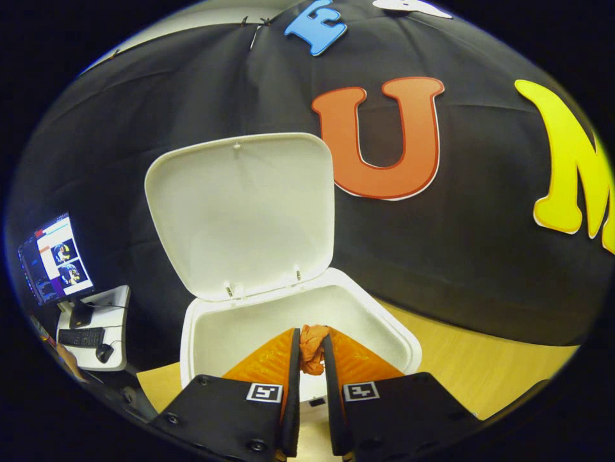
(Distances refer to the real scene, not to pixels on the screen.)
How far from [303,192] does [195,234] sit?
4.72 inches

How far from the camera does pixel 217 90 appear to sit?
1.366 ft

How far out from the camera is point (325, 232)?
241mm

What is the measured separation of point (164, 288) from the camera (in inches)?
31.04

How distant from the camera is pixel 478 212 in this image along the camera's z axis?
259 millimetres

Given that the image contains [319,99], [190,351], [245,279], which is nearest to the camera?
[190,351]

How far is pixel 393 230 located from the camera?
1.293 ft

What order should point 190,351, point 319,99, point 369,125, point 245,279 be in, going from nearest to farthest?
point 190,351, point 245,279, point 369,125, point 319,99

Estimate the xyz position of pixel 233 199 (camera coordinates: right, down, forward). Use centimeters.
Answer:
(-6.9, -3.3, 18.3)

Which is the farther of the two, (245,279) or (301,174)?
(245,279)

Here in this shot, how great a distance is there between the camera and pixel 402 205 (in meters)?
0.367

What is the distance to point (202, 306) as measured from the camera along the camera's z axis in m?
0.212

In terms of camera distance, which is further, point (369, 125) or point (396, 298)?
point (396, 298)

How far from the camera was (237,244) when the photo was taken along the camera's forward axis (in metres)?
0.206

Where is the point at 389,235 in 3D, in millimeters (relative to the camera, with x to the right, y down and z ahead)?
(170, 11, 404)

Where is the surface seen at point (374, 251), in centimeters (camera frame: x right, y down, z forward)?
(15.0, 5.1, 44.6)

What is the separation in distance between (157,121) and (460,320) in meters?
1.229

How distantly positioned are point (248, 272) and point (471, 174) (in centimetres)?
37.6

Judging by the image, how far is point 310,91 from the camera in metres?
0.434

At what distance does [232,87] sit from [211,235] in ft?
1.639

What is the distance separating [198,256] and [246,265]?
55 mm

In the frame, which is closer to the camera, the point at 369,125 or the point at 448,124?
the point at 448,124

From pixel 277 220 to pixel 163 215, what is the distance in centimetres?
11.7
